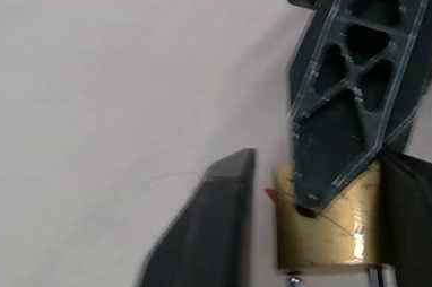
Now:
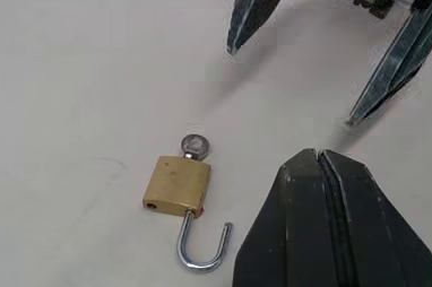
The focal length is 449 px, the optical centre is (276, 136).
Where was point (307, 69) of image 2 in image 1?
hidden
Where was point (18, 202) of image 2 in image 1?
[103, 262]
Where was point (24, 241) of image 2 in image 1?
out of view
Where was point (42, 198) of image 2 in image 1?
[126, 253]
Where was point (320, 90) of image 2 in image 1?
hidden
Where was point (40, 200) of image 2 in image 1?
[125, 256]
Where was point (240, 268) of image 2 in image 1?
on the gripper
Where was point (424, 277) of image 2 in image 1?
on the gripper
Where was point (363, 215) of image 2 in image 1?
on the gripper
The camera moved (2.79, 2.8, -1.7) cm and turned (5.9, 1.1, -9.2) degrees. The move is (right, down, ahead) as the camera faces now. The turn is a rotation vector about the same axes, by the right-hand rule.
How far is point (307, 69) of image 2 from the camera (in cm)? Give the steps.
Match in image 1: hidden, so can't triangulate
Depth by eye ≈ 24.2 cm
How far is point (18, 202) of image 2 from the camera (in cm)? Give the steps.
Match in image 1: (103, 262)
Lens distortion: small
With the camera's turn undone = (103, 262) rotated by (-5.9, -1.1, 9.2) degrees = (65, 283)
Shift in y = 283 − 202 = 81 px
Pixels from centre = 283 − 136 = 147 px
Depth = (focal length × move down − pixels from centre × move ahead) / shift = (449 × 2.8 − 147 × (-1.7)) / 81 = (1257.2 − (-249.9)) / 81 = 1507.1 / 81 = 18.6 cm
